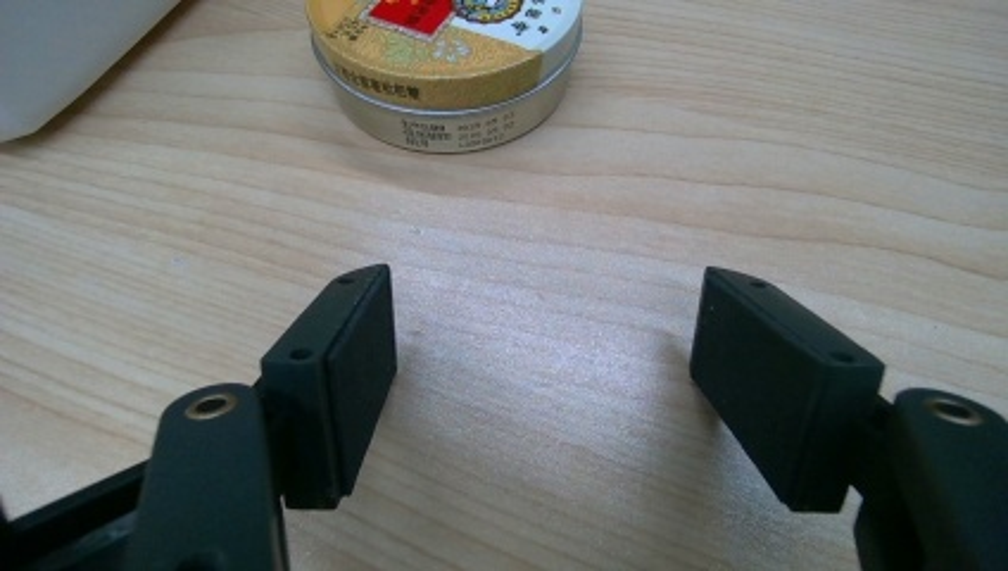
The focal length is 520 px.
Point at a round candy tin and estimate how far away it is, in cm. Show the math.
Pixel: (445, 67)
Endpoints: (331, 76), (567, 76)
Size in pixels = 567 - 331 = 236 px
Physical size: about 5.8 cm
Depth = focal length * physical size / size in pixels = 520 * 5.8 / 236 = 12.8 cm
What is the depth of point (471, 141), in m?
0.132
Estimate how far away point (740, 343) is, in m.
0.080
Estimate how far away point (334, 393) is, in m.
0.064
